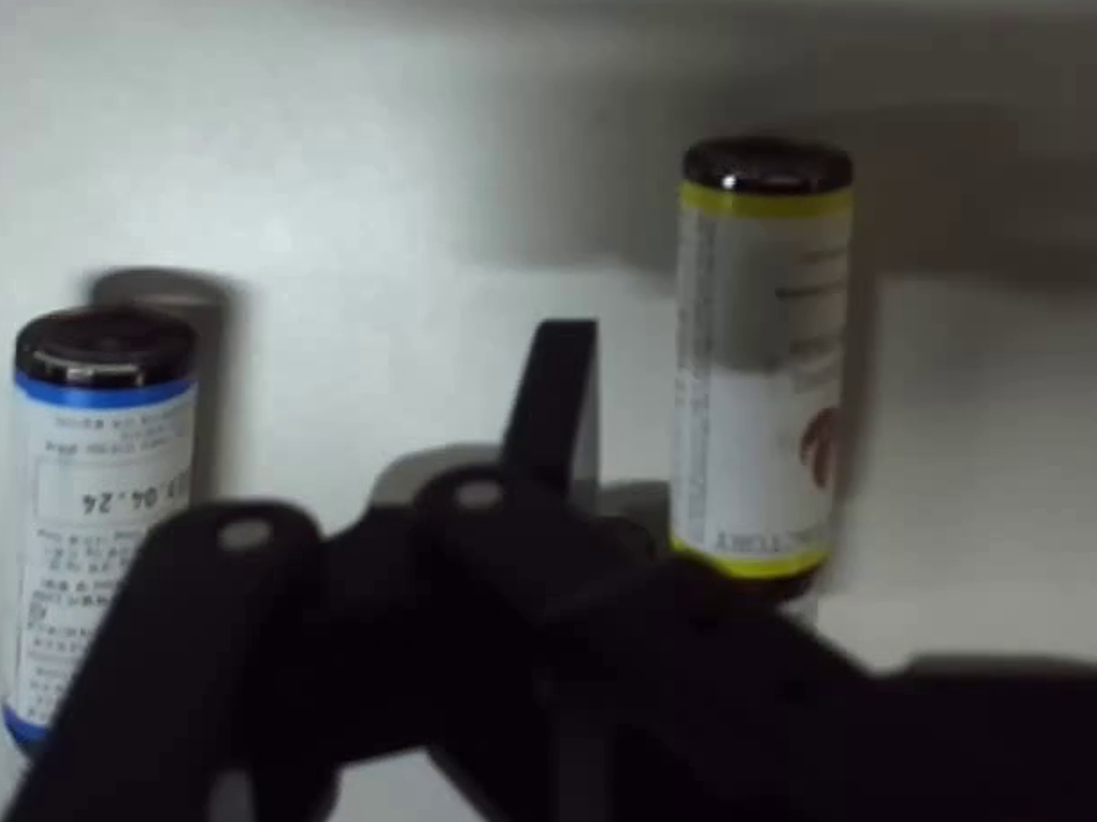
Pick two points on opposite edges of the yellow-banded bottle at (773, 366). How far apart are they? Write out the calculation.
Physical size ≈ 2.3 cm
Edges: (676, 363), (846, 369)
Apparent size = √((846 - 676)² + (369 - 363)²) = 170 px
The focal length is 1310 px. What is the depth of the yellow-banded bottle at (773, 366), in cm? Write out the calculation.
Distance = focal length × physical size / apparent size = 1310 × 2.3 / 170 = 17.7 cm
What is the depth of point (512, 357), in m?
0.20
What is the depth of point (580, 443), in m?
0.13
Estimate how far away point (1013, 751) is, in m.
0.08
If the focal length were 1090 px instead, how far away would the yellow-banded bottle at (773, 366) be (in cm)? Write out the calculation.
Distance = focal length × physical size / apparent size = 1090 × 2.3 / 170 = 14.7 cm
